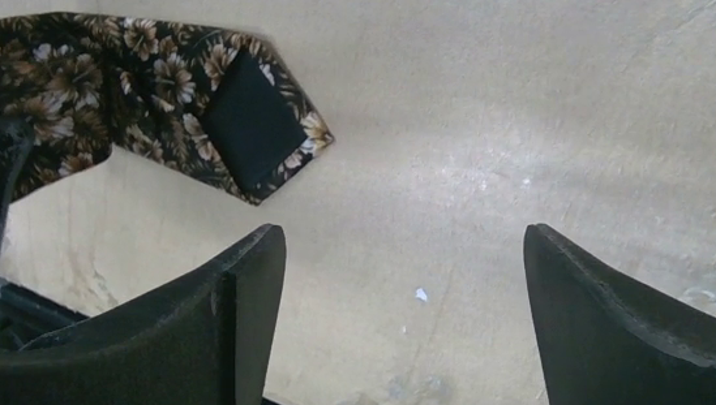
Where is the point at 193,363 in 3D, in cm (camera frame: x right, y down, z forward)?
(-2.5, 2.5, 9.0)

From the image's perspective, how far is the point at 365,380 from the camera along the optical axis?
278 millimetres

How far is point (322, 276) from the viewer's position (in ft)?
0.89

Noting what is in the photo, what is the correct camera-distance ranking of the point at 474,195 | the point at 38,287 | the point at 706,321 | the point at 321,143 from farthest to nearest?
1. the point at 38,287
2. the point at 321,143
3. the point at 474,195
4. the point at 706,321

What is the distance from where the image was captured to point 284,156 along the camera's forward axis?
251mm

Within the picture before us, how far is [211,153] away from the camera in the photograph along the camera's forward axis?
271 millimetres

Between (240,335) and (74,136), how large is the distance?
0.686ft

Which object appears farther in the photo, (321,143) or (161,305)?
(321,143)

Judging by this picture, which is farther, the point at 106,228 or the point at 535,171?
the point at 106,228

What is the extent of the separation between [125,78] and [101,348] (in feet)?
0.80

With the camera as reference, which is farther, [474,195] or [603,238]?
[474,195]

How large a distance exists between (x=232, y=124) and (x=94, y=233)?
0.16m

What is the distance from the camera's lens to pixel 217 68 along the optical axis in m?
0.25

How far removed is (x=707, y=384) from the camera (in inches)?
2.22

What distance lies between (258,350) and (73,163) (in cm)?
20.0

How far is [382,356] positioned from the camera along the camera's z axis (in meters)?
0.27

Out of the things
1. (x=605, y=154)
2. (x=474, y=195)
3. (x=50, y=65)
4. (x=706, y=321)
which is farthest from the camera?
(x=50, y=65)

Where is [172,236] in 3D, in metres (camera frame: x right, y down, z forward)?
(-0.101, 0.018, 0.322)

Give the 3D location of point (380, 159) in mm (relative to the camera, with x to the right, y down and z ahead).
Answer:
(9, -18, 230)

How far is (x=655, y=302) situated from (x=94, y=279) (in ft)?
1.21

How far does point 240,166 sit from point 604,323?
0.20m

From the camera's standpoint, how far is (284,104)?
0.24 m

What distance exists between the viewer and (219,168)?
271 mm
